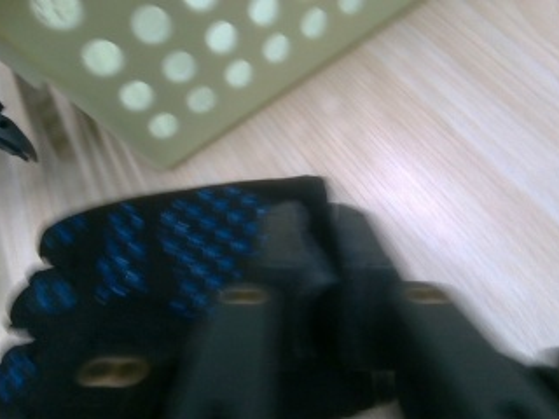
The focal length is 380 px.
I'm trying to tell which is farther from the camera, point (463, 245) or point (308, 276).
point (463, 245)
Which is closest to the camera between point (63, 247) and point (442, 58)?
point (63, 247)
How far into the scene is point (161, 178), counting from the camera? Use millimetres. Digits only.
145
